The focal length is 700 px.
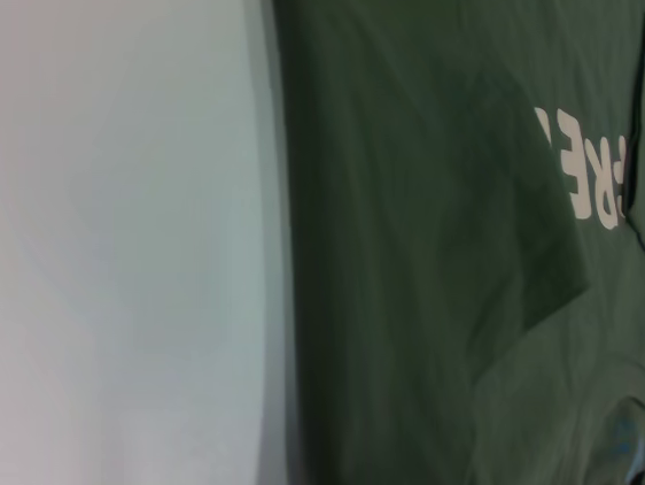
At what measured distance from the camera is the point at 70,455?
0.442ft

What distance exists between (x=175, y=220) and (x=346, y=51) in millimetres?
80

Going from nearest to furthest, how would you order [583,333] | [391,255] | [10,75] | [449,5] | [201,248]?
[10,75] < [201,248] < [391,255] < [449,5] < [583,333]

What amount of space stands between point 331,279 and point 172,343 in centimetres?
5.1

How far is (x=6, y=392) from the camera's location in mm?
127

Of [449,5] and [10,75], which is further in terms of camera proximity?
[449,5]

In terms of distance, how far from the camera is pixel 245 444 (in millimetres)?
169

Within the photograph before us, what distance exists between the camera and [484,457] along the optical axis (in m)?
0.25

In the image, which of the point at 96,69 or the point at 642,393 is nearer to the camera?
the point at 96,69

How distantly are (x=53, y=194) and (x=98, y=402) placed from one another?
0.04 metres

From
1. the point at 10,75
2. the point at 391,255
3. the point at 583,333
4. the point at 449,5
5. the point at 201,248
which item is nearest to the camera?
the point at 10,75

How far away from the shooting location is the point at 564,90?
356 millimetres

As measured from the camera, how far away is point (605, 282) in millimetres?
365

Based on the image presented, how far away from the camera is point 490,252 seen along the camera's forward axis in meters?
0.25

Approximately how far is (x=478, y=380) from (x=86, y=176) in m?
0.16

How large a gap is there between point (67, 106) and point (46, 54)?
0.01m

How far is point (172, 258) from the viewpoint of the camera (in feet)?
0.52

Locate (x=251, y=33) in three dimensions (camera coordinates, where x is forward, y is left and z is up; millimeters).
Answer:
(190, 19, 56)

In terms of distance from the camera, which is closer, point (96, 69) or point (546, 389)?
point (96, 69)

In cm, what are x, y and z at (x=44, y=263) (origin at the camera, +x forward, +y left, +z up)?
(13.6, 5.4, -0.4)

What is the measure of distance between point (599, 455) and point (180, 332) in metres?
0.25

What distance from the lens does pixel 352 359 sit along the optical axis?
0.19 metres

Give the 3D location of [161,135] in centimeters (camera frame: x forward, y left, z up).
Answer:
(16.2, 3.7, 2.5)
